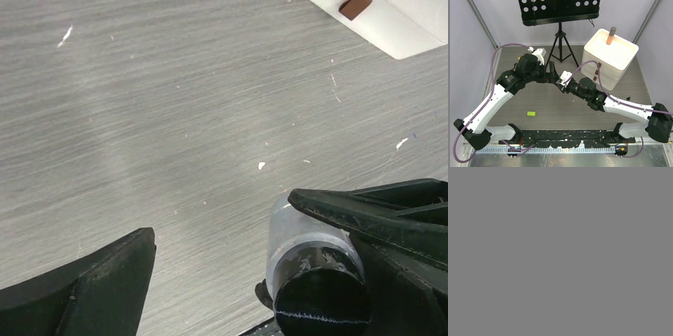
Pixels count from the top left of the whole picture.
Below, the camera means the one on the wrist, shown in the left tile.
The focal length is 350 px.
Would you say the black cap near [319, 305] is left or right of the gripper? right
